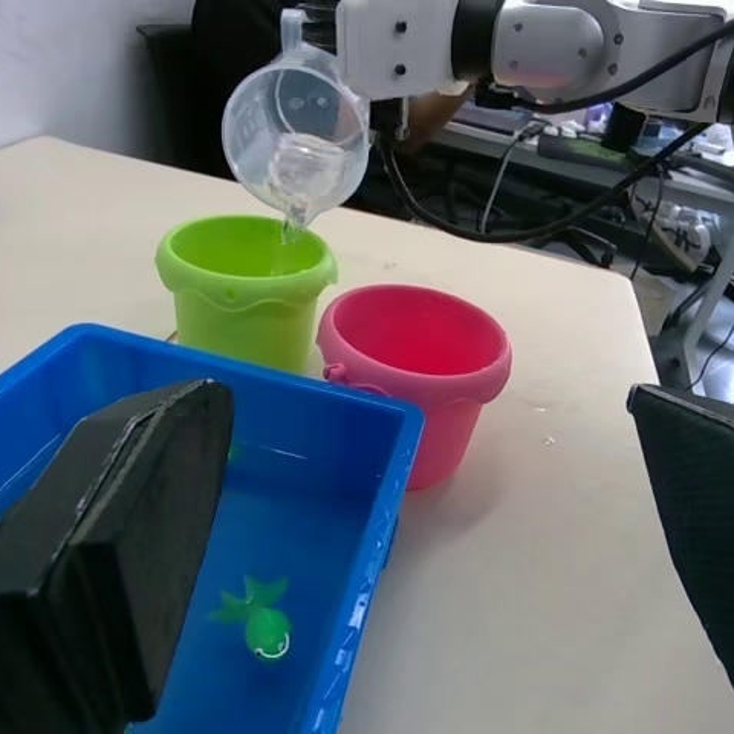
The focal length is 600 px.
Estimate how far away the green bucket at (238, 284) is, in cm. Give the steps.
Real size ~ 9.5 cm
Endpoints: (156, 263), (314, 304)
Size in pixels = sqrt((314 - 156)**2 + (304 - 263)**2) = 163 px
Depth = focal length * real size / size in pixels = 600 * 9.5 / 163 = 35.0 cm
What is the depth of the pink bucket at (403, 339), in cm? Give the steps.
Real size ~ 10.6 cm
Endpoints: (364, 287), (472, 430)
Size in pixels = sqrt((472 - 364)**2 + (430 - 287)**2) = 179 px
Depth = focal length * real size / size in pixels = 600 * 10.6 / 179 = 35.5 cm
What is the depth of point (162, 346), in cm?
30.3
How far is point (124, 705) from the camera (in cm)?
6.3
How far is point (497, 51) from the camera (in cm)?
28.6
